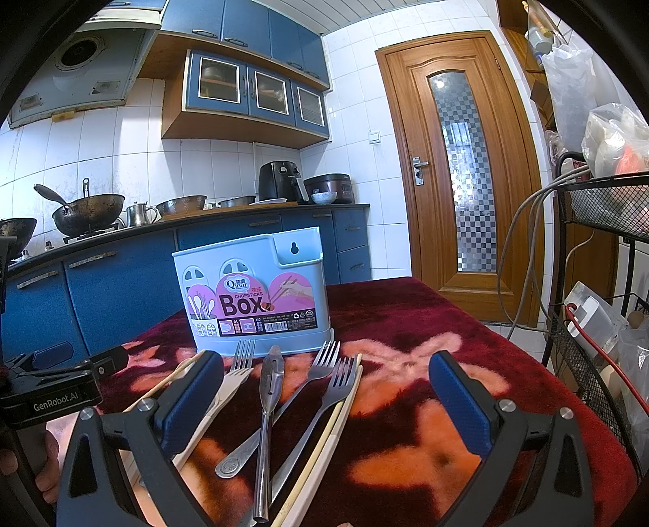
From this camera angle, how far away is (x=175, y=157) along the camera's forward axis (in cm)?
103.8

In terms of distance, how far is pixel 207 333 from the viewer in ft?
0.949

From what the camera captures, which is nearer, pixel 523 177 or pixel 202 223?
pixel 202 223

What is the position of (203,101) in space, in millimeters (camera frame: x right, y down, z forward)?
(-564, -829, 822)

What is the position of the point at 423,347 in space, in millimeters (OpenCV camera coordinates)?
(109, 73, 253)

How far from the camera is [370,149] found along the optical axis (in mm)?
1489

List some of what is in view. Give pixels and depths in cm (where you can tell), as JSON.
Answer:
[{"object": "black wire rack", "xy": [600, 284]}, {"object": "wooden door", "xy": [458, 183], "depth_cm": 123.6}, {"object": "steel knife", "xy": [270, 389], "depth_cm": 19.4}, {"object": "pale blue chopstick box", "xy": [254, 300], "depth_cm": 27.4}, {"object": "beige fork", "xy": [227, 389], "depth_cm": 19.3}]

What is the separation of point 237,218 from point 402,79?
1423 mm

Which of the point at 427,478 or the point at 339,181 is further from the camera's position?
the point at 339,181

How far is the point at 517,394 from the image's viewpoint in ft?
0.432

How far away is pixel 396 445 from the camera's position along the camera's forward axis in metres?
0.125

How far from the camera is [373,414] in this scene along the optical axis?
159 mm

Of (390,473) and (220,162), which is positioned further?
(220,162)

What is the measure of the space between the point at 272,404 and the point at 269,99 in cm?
151.9

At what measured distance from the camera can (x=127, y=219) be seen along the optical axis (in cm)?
82.9

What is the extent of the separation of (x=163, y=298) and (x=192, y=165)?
887 mm

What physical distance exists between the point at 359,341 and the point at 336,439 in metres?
0.159

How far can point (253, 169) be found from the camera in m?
1.473
